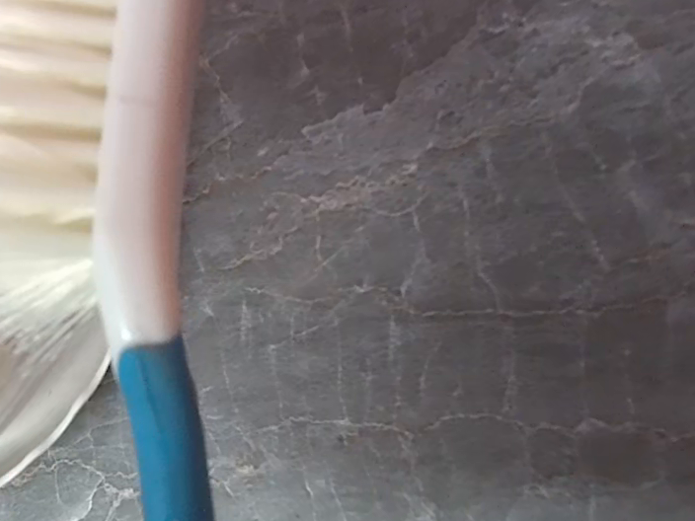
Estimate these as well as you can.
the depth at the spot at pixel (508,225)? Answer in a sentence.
The spot at pixel (508,225) sits 220 mm from the camera.
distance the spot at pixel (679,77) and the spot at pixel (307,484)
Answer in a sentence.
The distance from the spot at pixel (679,77) to the spot at pixel (307,484) is 153 mm.
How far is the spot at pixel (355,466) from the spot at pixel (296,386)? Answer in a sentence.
The 3D distance between the spot at pixel (355,466) and the spot at pixel (296,386) comes to 30 mm.
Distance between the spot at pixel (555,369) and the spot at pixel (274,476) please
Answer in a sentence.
The segment joining the spot at pixel (555,369) and the spot at pixel (274,476) has a length of 88 mm.
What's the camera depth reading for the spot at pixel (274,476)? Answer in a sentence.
In camera coordinates, the spot at pixel (274,476) has a depth of 209 mm.
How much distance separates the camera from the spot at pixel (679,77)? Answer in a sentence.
From where the picture was taken, the spot at pixel (679,77) is about 225 mm away.
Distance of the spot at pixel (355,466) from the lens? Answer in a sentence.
The spot at pixel (355,466) lies at roughly 209 mm from the camera.
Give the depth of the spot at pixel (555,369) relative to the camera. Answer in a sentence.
The spot at pixel (555,369) is at a depth of 212 mm.
